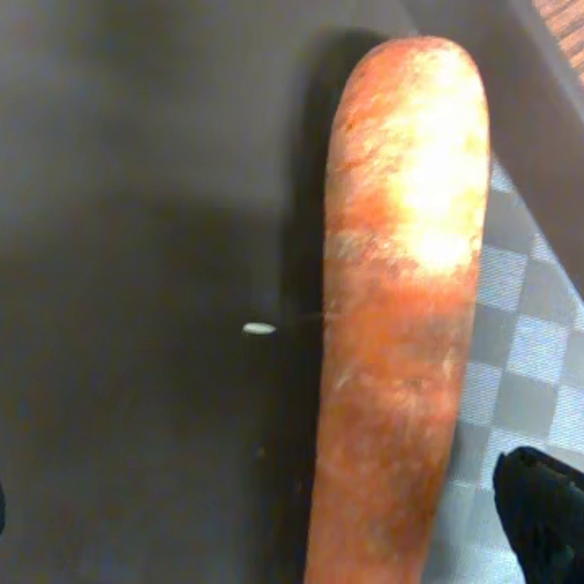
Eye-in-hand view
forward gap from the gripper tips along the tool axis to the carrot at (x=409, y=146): 1.5 centimetres
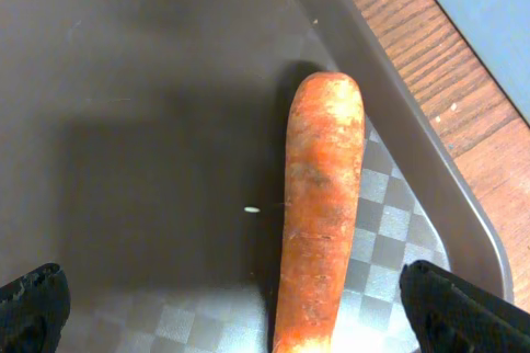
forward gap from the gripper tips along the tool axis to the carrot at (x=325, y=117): 4.7 centimetres
